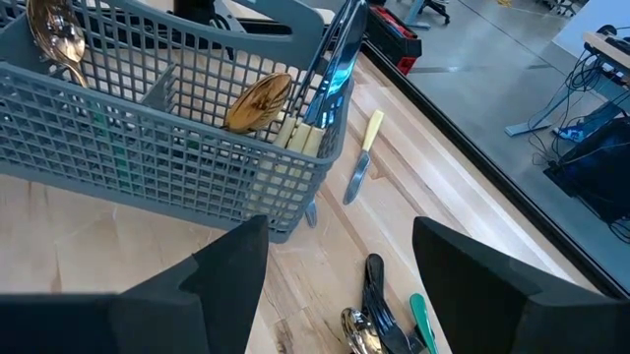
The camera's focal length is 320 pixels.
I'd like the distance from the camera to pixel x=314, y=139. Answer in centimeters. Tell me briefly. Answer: The distance from the camera to pixel x=314, y=139 is 26.0 centimeters.
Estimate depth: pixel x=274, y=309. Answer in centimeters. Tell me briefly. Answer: Measured from the camera, pixel x=274, y=309 is 28.6 centimeters away.
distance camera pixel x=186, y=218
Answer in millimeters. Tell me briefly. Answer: Seen from the camera, pixel x=186, y=218 lies at a depth of 308 millimeters.
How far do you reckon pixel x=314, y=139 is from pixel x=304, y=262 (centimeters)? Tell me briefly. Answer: The distance of pixel x=314, y=139 from pixel x=304, y=262 is about 13.5 centimeters.
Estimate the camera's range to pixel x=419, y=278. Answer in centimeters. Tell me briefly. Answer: Relative to the camera, pixel x=419, y=278 sits at a depth of 35.8 centimeters.
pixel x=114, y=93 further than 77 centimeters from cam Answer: No
